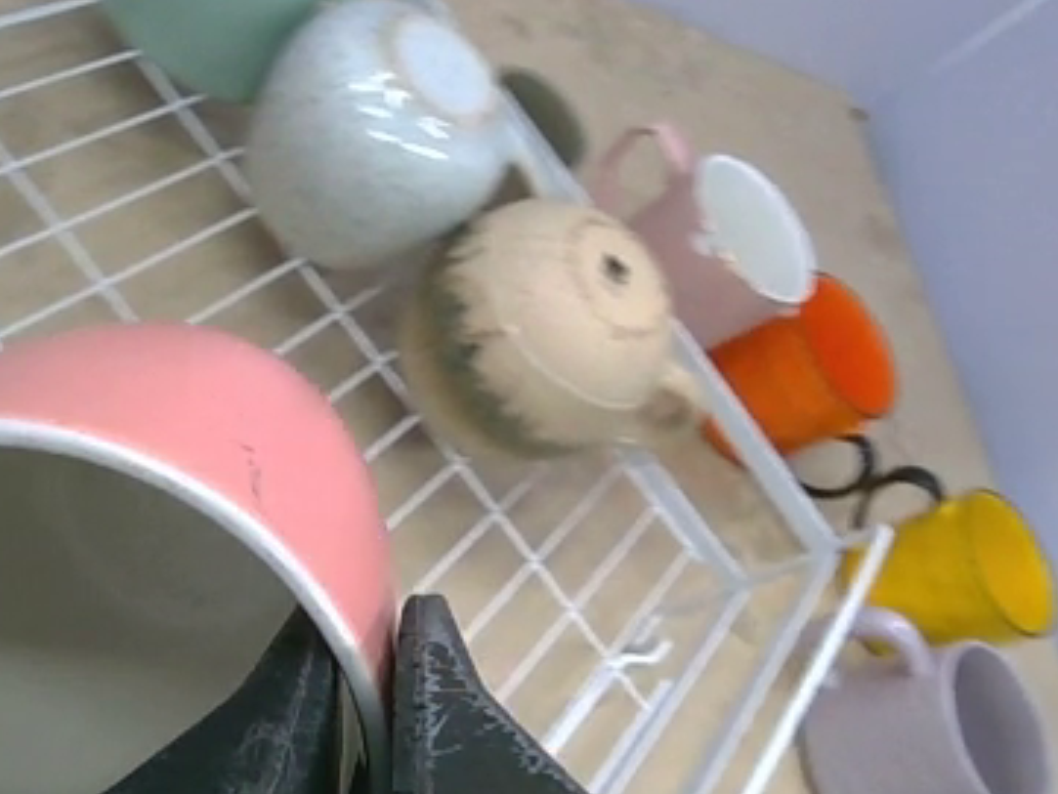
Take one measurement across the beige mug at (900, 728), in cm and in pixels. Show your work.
Physical size: about 12.3 cm
Endpoints: (804, 755), (1028, 693)
Size in the image = sqrt((1028 - 804)^2 + (755 - 693)^2) = 232 px
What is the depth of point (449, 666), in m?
0.116
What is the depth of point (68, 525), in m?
0.181
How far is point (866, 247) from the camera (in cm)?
88.9
